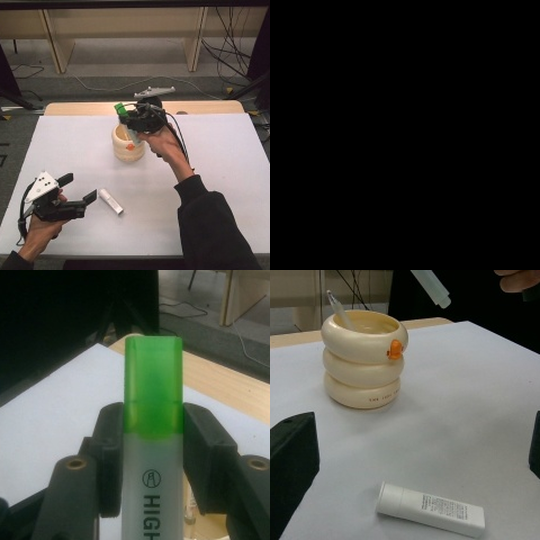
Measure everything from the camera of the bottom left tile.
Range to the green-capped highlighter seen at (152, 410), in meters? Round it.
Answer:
0.08 m.
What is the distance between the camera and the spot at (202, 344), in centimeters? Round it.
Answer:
160 cm.
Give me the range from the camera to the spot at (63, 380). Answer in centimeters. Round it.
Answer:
45 cm.
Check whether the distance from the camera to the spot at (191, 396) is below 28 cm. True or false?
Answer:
False.
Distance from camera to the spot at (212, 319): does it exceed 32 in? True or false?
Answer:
True.
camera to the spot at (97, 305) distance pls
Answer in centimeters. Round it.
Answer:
126 cm.
